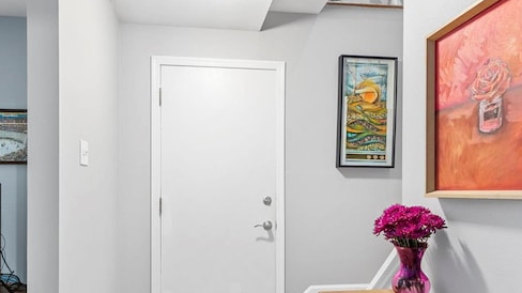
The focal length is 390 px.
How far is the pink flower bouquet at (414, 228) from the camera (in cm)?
123.2
